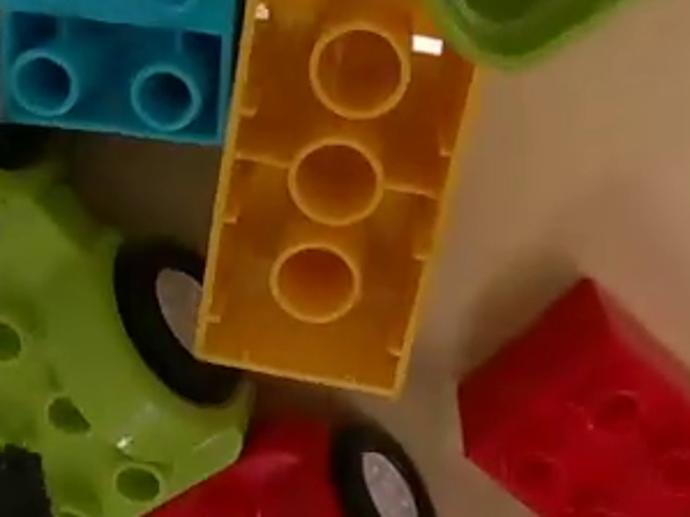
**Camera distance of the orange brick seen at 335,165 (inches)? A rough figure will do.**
approximately 5 inches

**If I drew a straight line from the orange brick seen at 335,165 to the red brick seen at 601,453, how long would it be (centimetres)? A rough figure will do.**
approximately 7 centimetres

